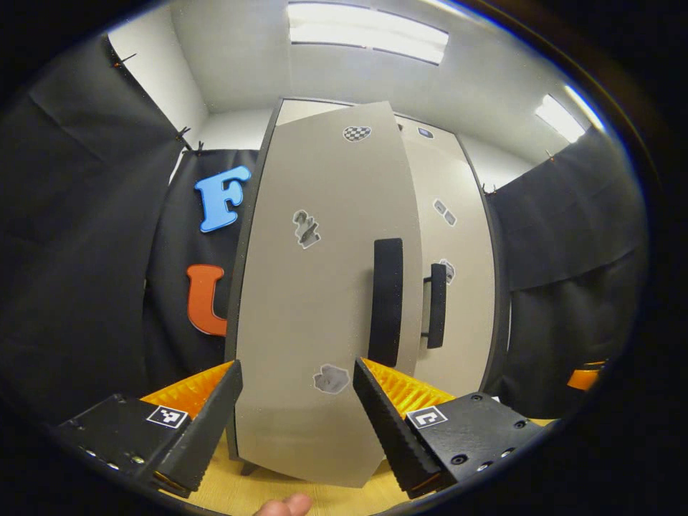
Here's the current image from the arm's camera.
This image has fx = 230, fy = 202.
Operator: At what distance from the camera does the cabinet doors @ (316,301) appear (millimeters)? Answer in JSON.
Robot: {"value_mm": 286}
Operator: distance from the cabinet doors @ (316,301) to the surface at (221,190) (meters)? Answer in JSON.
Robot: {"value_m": 0.888}
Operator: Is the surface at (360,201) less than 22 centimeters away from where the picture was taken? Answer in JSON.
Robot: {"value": false}
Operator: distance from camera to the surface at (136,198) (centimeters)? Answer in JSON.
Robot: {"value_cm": 55.4}
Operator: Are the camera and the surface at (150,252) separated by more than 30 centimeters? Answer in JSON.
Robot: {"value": true}
